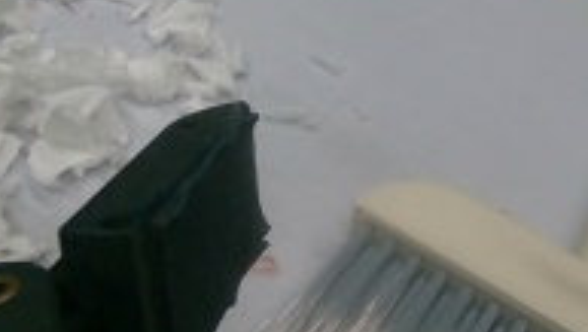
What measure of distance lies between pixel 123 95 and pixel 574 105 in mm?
207

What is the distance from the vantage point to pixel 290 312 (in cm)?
21.2

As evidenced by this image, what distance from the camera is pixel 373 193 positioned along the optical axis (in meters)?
0.25

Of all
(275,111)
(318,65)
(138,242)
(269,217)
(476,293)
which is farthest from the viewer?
(318,65)

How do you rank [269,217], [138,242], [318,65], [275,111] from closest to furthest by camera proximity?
[138,242], [269,217], [275,111], [318,65]

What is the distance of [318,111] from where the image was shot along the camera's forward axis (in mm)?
284

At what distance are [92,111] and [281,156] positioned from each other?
72 mm

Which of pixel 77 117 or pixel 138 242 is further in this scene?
pixel 77 117

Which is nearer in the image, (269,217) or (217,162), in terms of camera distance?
(217,162)

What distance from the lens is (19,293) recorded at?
69 millimetres

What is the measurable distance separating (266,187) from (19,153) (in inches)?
3.27

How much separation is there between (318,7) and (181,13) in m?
0.07

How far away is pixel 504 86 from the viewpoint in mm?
315

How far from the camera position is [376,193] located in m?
0.25

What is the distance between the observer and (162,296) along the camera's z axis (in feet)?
0.24

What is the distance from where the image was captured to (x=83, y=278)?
7.2cm

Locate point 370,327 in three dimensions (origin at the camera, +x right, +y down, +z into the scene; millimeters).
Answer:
(24, 50, 209)

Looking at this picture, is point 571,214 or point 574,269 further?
point 571,214

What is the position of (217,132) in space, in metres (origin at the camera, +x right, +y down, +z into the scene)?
(-0.009, -0.004, 0.090)

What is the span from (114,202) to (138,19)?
255 mm

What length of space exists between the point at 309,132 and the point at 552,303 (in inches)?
4.65

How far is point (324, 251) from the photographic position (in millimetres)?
231

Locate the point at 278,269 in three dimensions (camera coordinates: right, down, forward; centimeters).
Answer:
(-0.4, 3.4, 22.4)
